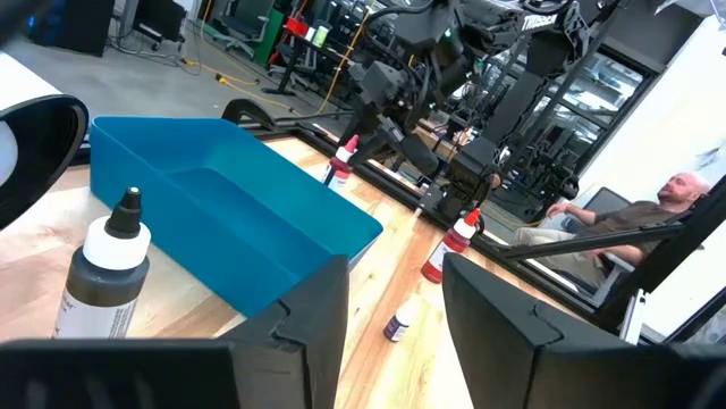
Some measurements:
Is it a move to the right to line the TCP up with the small bottle at column 109, row 261? Reply YES or NO.
NO
How far forward is the small bottle at column 109, row 261, measured from the fingertips along where the gripper points? In centimetres, please. Number only.
6.0
